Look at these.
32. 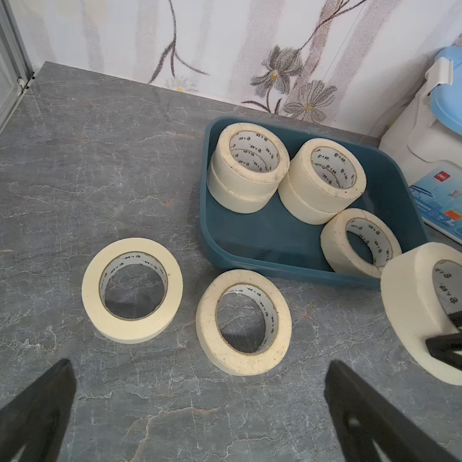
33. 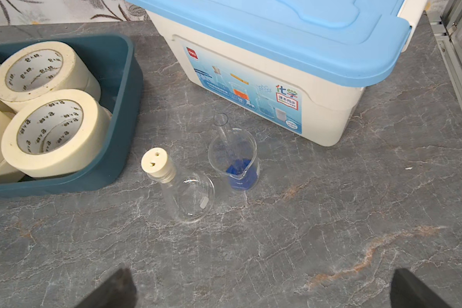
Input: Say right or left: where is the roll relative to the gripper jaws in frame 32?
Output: Left.
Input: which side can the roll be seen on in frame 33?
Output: Left.
